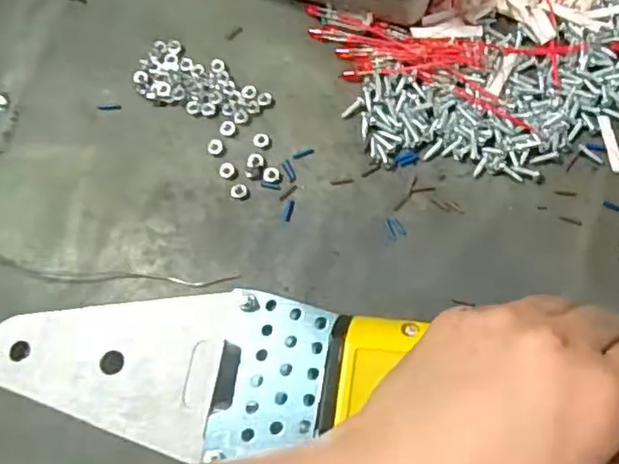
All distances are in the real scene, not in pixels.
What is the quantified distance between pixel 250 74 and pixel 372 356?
0.573 feet

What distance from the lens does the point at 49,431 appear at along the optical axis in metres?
0.297

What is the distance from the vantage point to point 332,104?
0.325 m

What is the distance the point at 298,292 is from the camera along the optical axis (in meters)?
0.295

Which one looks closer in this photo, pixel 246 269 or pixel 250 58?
pixel 246 269

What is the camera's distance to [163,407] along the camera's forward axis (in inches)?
10.21

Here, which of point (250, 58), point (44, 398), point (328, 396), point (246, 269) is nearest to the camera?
point (328, 396)

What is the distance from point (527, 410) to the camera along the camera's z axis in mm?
171

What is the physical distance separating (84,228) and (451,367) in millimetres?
203

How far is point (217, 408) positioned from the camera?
0.257 m

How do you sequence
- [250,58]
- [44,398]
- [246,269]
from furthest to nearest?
1. [250,58]
2. [246,269]
3. [44,398]

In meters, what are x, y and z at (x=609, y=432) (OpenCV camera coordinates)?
(0.086, 0.058, 0.167)

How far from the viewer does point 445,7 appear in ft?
1.051

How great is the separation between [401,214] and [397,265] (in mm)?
25

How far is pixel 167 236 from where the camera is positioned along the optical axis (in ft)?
1.036

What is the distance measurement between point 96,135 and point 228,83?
7.0 centimetres

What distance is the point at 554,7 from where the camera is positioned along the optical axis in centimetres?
31.5

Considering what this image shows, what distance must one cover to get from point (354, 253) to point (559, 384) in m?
0.141

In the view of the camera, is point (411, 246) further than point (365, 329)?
Yes

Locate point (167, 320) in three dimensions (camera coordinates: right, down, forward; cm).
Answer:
(-5.4, 3.6, 27.1)

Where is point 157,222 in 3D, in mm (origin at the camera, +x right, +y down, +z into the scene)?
(-69, -4, 319)

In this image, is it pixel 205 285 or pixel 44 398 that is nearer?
pixel 44 398

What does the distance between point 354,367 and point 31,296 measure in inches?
6.48
